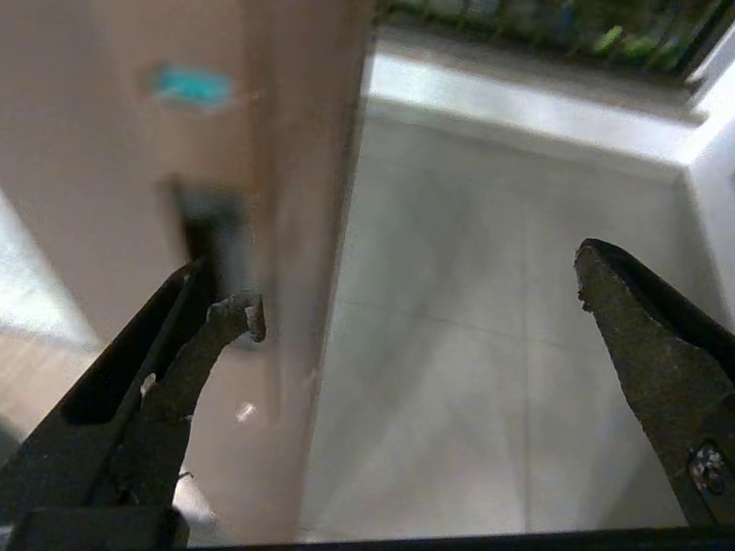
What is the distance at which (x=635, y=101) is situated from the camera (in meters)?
1.571

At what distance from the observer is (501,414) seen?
46.67 inches

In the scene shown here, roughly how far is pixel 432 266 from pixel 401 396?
1.198ft

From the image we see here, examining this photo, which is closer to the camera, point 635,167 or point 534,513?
point 534,513

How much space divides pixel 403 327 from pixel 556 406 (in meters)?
0.428

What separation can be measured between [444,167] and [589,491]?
95.2 cm

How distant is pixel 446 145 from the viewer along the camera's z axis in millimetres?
1547

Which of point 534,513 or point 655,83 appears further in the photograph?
point 655,83

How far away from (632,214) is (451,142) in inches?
23.64

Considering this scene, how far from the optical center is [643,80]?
1.577 m

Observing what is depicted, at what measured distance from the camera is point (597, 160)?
1622 mm

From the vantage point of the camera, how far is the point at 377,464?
3.598 ft

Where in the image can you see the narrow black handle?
(213, 229)

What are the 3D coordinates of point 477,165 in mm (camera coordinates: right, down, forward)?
(339, -339, 1524)

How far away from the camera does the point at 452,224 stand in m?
1.405

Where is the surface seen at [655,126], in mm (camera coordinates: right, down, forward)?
(929, -480, 1589)

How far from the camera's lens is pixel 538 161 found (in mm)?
1580
